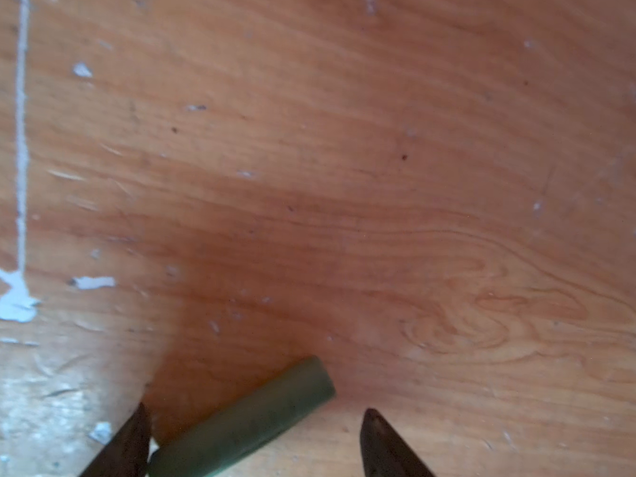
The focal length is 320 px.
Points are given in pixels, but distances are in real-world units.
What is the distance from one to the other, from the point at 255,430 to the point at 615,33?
0.177 meters

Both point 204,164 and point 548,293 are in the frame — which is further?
point 548,293

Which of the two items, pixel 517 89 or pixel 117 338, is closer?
pixel 117 338

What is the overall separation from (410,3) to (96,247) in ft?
0.380

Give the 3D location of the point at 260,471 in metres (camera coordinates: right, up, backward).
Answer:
(-0.020, -0.074, -0.105)

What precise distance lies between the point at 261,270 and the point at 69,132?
64mm

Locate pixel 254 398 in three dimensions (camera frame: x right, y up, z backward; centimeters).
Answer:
(-2.0, -4.7, -9.6)

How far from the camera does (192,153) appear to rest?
86 millimetres

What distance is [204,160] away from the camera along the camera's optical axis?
0.088 metres

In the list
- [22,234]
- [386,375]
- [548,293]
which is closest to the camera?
[22,234]

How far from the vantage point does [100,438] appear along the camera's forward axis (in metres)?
0.084

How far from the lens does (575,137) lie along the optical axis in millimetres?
136

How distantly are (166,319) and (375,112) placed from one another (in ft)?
0.288

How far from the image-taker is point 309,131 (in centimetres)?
9.9

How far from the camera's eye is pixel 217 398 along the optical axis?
3.79 inches

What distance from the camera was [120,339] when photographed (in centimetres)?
8.3

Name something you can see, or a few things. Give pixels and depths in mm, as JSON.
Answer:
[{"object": "dark green cap", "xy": [244, 425], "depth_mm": 91}]

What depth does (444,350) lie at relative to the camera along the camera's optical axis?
0.126 meters
